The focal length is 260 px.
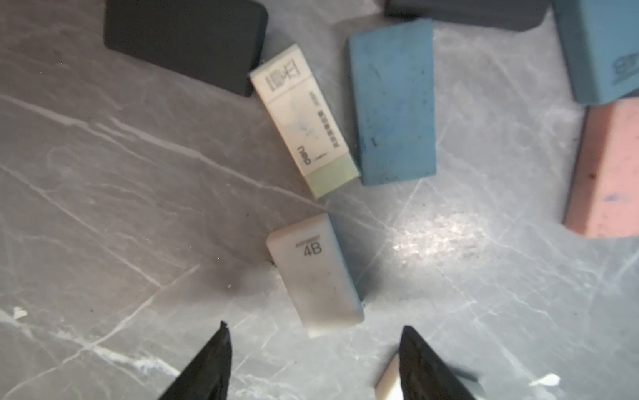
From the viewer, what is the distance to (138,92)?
9.0 centimetres

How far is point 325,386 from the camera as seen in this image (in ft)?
0.420

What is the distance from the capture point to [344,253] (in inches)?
4.20

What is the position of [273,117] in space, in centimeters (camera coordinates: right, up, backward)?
(-1.4, 2.4, -8.0)

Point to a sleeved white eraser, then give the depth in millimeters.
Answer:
[303,120], 80 millimeters

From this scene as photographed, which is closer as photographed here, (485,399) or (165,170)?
(165,170)

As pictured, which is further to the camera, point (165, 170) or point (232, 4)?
point (165, 170)

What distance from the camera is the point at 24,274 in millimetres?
112

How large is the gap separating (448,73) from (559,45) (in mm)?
35

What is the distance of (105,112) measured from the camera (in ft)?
0.301

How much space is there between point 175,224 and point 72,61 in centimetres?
6.3

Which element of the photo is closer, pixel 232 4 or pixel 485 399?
pixel 232 4

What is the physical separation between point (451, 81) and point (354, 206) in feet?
0.171

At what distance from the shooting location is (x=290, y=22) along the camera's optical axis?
8.2cm

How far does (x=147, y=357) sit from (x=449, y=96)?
16.8cm

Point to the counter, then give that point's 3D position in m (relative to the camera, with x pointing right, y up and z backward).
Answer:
(76, 208), at (-0.098, -0.003, -0.103)

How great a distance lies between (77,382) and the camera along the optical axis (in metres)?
0.131

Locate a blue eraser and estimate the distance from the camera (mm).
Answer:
[394,104], 80 mm

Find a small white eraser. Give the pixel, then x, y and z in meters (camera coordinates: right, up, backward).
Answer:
[388,392], at (0.031, -0.080, -0.116)

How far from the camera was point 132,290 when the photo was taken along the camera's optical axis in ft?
0.373

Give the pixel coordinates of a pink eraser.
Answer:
[631, 168]

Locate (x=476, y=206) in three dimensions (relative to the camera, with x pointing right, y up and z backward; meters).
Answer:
(0.060, -0.002, -0.100)

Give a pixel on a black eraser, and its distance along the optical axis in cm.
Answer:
(184, 28), 7.5 cm
